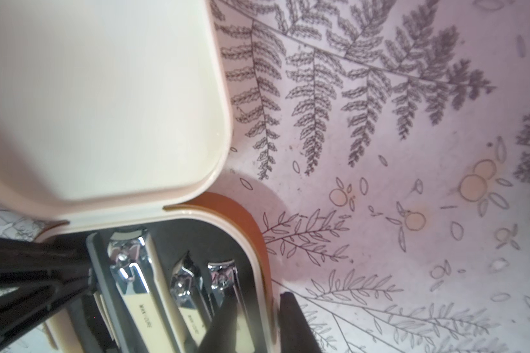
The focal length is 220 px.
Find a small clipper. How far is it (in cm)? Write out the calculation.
Position in the image: (188, 290)
Opposite edges: (177, 305), (208, 294)
Apparent size = √((208 − 177)² + (305 − 294)²) = 33 px
True size ≈ 1.4 cm
Distance from the camera = focal length × true size / apparent size = 220 × 1.4 / 33 = 9.3 cm
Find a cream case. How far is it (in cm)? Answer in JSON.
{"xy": [91, 114], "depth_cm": 7.7}
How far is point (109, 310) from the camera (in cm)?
9.8
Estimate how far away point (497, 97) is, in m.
0.08
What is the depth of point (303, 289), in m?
0.11
